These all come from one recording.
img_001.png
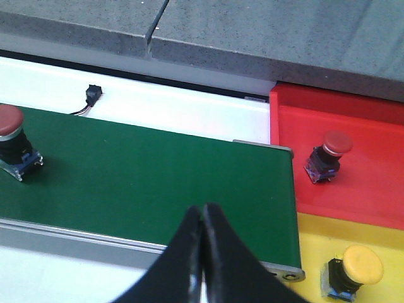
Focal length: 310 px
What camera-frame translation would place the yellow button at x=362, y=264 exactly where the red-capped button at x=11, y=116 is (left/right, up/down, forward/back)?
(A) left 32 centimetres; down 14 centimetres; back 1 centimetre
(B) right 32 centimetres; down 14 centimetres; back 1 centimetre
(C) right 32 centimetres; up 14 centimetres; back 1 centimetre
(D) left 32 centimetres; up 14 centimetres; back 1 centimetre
(D)
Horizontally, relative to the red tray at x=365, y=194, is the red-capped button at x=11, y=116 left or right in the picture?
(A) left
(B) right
(A)
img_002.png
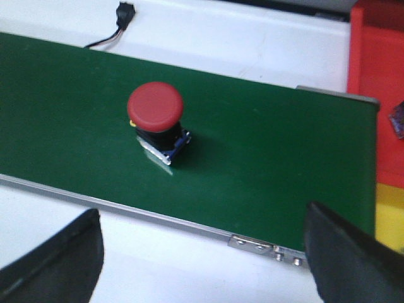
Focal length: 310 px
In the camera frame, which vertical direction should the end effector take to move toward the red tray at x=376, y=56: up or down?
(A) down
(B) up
(B)
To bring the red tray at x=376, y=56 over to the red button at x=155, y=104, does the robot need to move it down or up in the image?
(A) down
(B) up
(A)
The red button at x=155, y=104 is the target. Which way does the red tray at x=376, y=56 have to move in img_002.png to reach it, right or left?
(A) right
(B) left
(B)
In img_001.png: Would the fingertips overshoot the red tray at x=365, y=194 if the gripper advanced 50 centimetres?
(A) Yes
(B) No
(A)
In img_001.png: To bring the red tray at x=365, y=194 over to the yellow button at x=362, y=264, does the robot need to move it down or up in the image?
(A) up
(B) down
(B)
